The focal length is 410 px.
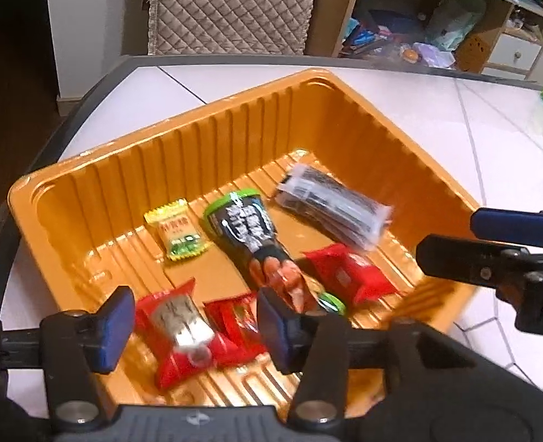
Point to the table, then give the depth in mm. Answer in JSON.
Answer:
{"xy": [408, 100], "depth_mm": 478}

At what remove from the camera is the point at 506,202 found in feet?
1.353

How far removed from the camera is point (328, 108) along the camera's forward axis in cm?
34.1

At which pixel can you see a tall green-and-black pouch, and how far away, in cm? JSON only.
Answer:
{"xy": [251, 237], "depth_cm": 27.6}

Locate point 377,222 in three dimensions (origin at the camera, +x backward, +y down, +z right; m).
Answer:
(-0.309, 0.002, 0.083)

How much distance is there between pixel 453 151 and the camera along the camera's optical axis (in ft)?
1.437

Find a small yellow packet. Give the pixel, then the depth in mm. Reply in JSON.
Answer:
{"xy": [177, 236], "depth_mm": 272}

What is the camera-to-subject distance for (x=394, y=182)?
323mm

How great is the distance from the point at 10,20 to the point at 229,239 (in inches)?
84.33

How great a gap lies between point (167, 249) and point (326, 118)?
0.178 m

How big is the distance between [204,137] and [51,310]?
0.158m

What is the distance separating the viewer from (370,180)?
33.7 cm

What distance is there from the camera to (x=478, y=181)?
42.0 cm

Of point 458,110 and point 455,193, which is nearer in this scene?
point 455,193

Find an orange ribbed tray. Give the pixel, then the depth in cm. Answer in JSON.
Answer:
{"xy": [121, 188], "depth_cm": 25.2}

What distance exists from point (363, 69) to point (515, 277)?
417mm

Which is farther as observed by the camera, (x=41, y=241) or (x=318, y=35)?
(x=318, y=35)

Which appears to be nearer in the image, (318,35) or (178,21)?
(178,21)

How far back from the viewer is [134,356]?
8.77 inches

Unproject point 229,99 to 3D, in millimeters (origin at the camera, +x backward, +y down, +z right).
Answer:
(-286, -88, -29)

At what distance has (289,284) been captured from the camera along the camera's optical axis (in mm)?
256
